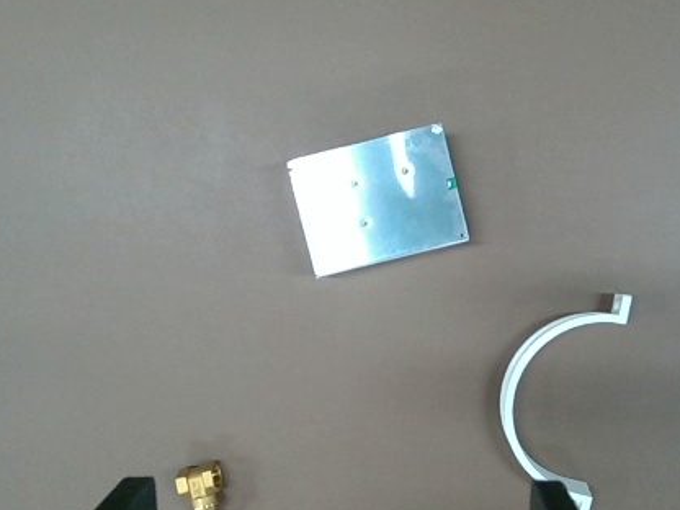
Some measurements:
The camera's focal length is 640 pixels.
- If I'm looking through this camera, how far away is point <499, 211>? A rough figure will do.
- From the viewpoint of this photo, point <499, 211> is 55 cm away.
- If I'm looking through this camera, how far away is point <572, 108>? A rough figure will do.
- From the viewpoint of this photo, point <572, 108> is 54 cm away.
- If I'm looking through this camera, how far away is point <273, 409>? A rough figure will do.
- From the viewpoint of this photo, point <273, 409> is 57 cm away.
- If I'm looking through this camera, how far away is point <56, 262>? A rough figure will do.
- From the viewpoint of this photo, point <56, 262> is 59 cm away.
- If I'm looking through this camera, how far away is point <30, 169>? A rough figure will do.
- From the viewpoint of this photo, point <30, 169> is 58 cm away.
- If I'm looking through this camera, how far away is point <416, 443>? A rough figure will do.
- From the viewpoint of this photo, point <416, 443> is 56 cm away.
